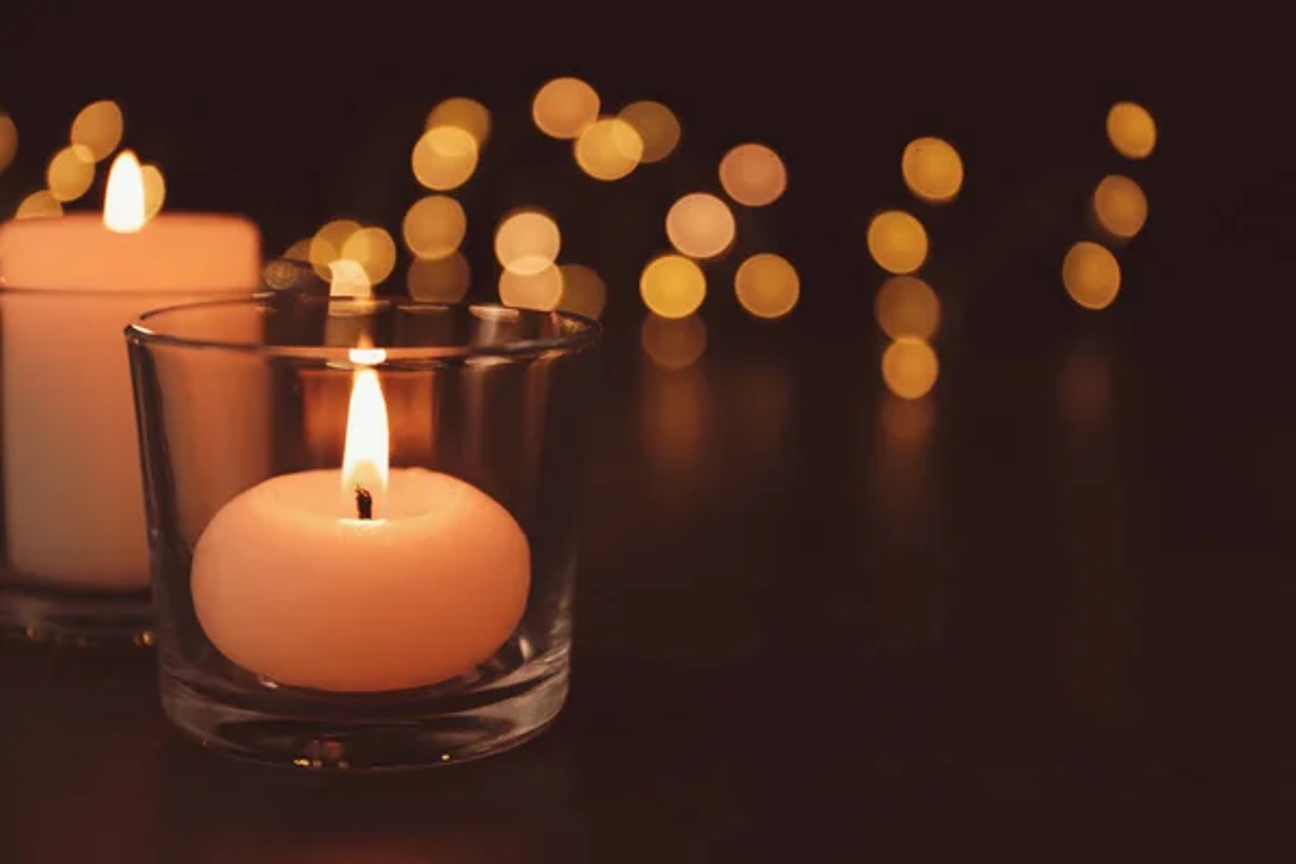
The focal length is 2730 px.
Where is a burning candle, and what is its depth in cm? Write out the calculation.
Pixel: (359, 567)
Endpoints: (191, 579), (528, 558)
Apparent size = sqrt((528 - 191)^2 + (579 - 558)^2) = 338 px
Real size ≈ 5.0 cm
Distance from the camera = focal length * real size / apparent size = 2730 * 5.0 / 338 = 40.4 cm
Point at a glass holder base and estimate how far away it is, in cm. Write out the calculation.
Pixel: (366, 735)
Endpoints: (184, 731), (551, 722)
Apparent size = sqrt((551 - 184)^2 + (731 - 722)^2) = 367 px
Real size ≈ 5.4 cm
Distance from the camera = focal length * real size / apparent size = 2730 * 5.4 / 367 = 40.2 cm
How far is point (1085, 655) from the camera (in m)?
0.47
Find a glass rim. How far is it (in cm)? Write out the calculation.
Pixel: (342, 353)
Endpoints: (126, 327), (601, 335)
Apparent size = sqrt((601 - 126)^2 + (335 - 327)^2) = 475 px
Real size ≈ 7.1 cm
Distance from the camera = focal length * real size / apparent size = 2730 * 7.1 / 475 = 40.8 cm
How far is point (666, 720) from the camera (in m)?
0.43
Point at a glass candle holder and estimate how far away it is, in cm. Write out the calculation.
Pixel: (359, 521)
Endpoints: (338, 301), (389, 767)
Apparent size = sqrt((389 - 338)^2 + (767 - 301)^2) = 469 px
Real size ≈ 7.0 cm
Distance from the camera = focal length * real size / apparent size = 2730 * 7.0 / 469 = 40.7 cm
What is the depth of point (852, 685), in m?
0.45
